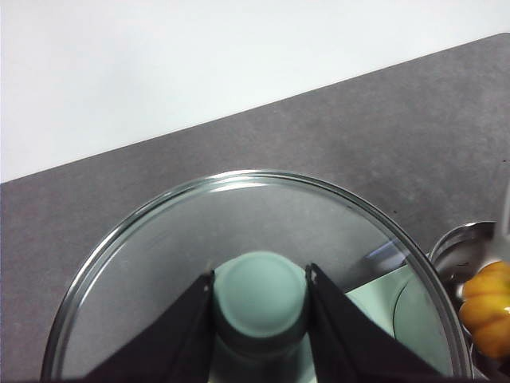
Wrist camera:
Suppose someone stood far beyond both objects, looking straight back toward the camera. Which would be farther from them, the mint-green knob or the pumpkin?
The mint-green knob
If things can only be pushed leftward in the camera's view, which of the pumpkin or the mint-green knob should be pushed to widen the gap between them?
The mint-green knob
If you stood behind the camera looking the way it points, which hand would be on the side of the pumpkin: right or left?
Right
